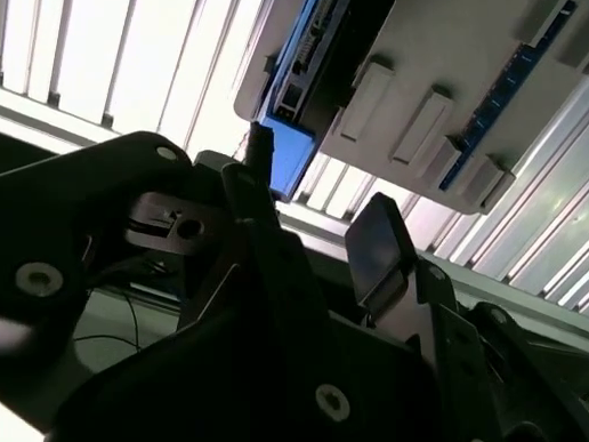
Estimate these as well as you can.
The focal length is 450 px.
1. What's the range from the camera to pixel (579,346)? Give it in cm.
44.2
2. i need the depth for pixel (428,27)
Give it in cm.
28.4
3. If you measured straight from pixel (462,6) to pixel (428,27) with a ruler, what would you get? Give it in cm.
2.3
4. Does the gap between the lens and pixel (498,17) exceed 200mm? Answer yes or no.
Yes.
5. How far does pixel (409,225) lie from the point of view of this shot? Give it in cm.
37.2
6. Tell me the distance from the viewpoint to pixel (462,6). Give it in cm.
27.8
